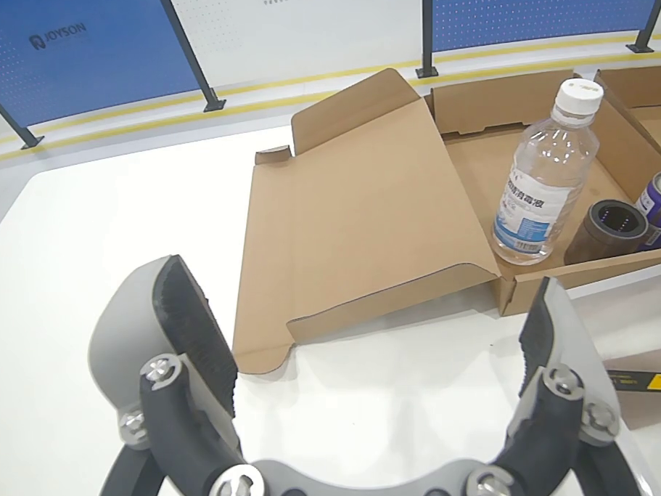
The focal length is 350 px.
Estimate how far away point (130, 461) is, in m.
0.079
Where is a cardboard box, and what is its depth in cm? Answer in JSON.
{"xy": [380, 212], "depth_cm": 38.9}
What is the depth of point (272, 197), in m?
0.482
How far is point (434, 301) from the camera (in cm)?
36.5
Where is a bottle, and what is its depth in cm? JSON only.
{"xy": [554, 156], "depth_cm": 27.4}
